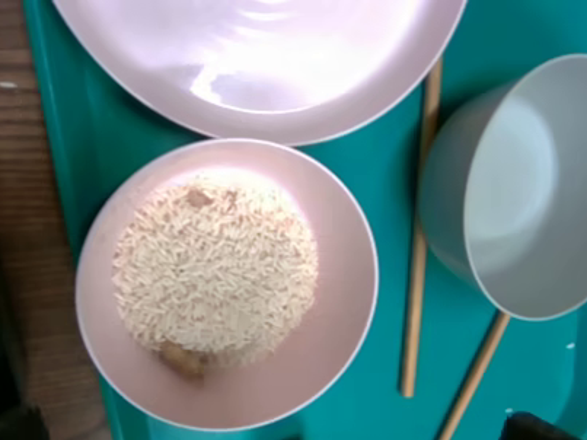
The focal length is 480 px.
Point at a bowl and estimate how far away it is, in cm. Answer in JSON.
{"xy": [246, 395], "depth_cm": 21.3}
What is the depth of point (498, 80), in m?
0.247
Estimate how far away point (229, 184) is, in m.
0.205
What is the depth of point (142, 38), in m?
0.193
